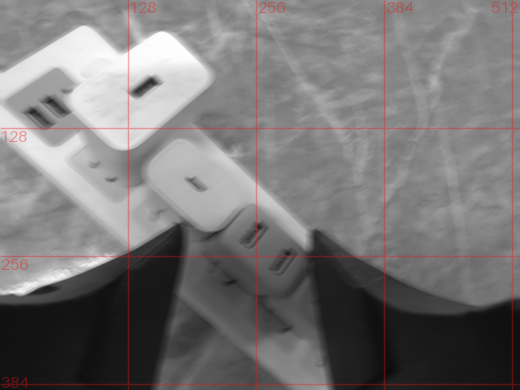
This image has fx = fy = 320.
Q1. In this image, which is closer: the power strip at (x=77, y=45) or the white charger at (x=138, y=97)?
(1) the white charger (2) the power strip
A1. (1)

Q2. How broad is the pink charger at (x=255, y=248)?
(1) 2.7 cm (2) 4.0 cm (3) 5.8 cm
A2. (2)

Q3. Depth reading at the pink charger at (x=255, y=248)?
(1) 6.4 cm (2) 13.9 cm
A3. (2)

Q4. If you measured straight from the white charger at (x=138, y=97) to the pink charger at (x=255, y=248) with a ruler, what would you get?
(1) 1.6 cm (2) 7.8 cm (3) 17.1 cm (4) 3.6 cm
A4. (2)

